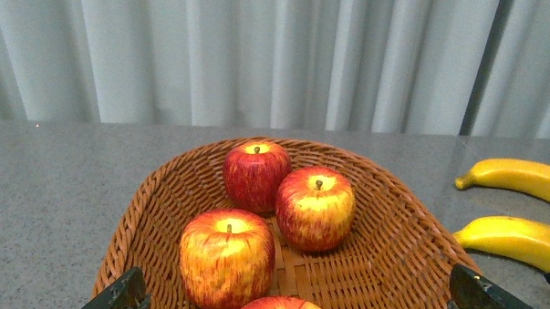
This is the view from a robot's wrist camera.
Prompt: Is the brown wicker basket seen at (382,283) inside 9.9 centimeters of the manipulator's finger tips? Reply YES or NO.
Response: NO

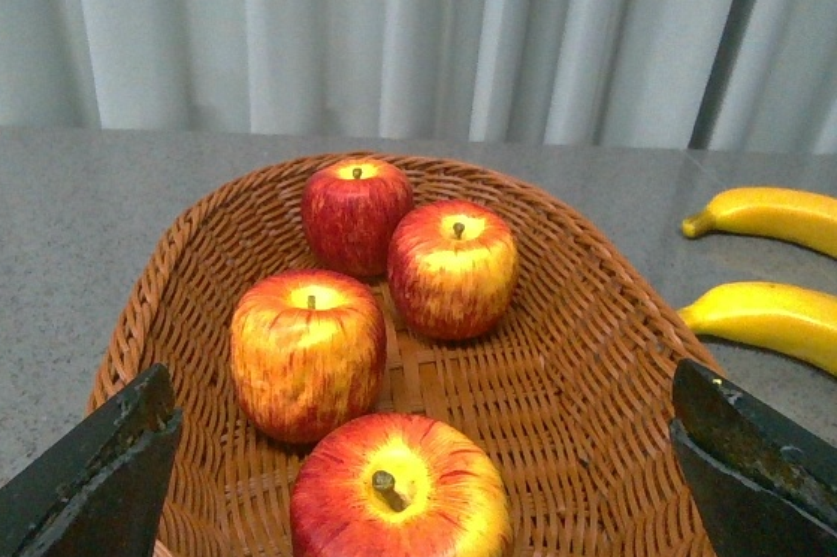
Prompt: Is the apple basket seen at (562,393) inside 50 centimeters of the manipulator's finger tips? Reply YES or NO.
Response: YES

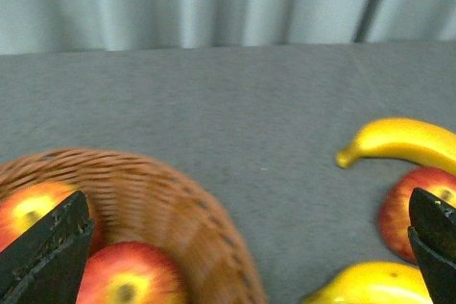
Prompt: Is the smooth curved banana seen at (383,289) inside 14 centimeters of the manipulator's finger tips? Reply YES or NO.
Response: NO

